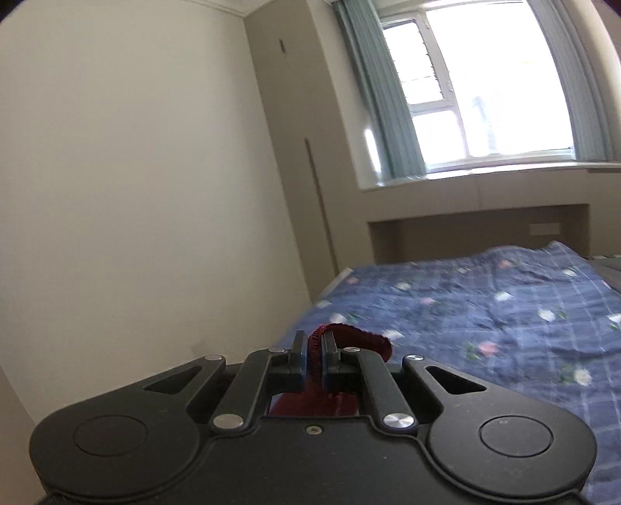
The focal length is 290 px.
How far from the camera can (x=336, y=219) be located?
1828 mm

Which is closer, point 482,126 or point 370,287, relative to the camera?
point 370,287

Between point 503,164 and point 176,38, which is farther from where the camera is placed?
point 503,164

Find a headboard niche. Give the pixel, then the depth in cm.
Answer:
(485,229), 150.2 cm

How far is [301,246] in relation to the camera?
6.680 ft

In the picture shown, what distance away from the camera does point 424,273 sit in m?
1.042

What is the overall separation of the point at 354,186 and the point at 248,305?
93.9 centimetres

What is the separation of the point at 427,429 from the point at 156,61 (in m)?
1.785

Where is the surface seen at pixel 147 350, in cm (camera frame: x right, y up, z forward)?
(-75.4, -38.0, 112.0)

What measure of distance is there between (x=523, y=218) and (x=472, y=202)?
36.0cm

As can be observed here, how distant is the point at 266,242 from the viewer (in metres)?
1.794

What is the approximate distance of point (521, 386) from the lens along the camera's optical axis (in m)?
0.387

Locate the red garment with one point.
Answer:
(349, 336)

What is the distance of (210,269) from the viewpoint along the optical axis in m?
1.449

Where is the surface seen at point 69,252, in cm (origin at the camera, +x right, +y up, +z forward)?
(-97.9, 5.9, 85.0)

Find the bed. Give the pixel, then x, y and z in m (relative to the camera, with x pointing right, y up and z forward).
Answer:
(485, 311), at (0.462, -0.119, 0.678)

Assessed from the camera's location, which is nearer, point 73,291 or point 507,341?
point 507,341

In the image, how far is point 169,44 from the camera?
1139 millimetres

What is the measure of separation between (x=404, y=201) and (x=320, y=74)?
957 millimetres

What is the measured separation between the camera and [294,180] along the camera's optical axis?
1.884 meters

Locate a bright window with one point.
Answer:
(485, 89)
